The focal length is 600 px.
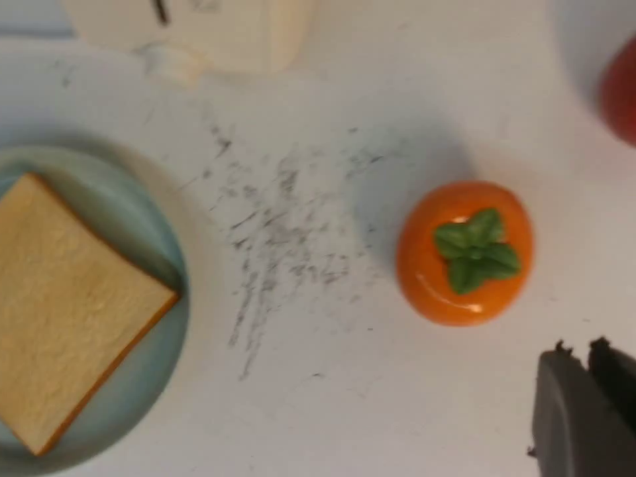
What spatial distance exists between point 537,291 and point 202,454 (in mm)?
243

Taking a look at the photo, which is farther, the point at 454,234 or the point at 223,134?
the point at 223,134

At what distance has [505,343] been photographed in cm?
39.5

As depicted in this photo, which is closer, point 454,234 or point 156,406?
point 454,234

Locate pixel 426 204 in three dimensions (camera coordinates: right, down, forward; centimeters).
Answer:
(6.3, -2.0, 34.6)

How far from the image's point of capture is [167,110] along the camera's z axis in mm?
401

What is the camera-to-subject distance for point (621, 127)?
0.37 m

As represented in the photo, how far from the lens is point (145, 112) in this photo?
0.40 metres

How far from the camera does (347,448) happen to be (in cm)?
38.3

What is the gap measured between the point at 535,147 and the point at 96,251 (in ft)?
0.96

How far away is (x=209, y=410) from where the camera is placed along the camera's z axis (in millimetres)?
383

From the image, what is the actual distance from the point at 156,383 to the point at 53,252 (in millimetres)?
99

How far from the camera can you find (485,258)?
339mm

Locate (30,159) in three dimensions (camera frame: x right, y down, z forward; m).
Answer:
(-0.167, -0.046, 0.361)

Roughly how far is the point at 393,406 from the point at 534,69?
24.9cm

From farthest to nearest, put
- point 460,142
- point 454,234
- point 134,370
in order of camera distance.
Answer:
point 460,142 → point 134,370 → point 454,234

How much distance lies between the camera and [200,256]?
15.51 inches

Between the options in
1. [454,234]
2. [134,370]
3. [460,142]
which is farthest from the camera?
[460,142]

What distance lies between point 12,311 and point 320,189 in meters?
0.20

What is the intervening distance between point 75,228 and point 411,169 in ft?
0.70

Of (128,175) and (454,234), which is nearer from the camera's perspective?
(454,234)

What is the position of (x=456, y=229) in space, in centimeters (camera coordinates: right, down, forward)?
(7.9, -0.5, 34.1)

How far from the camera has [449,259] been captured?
0.34m
